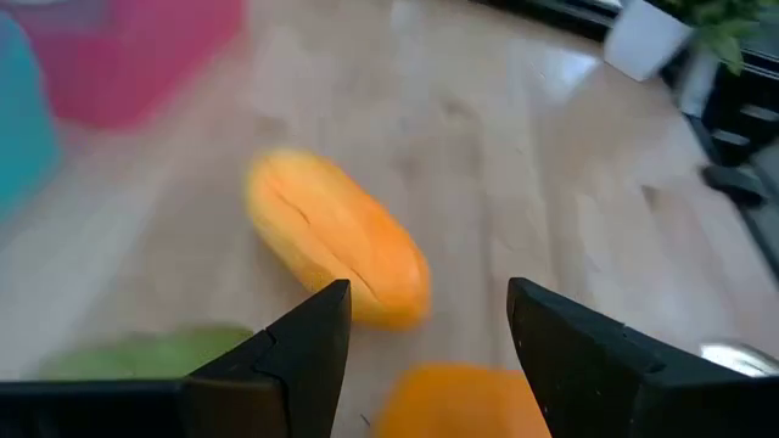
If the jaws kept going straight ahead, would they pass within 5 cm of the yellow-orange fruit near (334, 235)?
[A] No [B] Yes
B
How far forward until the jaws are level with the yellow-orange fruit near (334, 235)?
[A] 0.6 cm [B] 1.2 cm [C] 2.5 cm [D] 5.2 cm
D
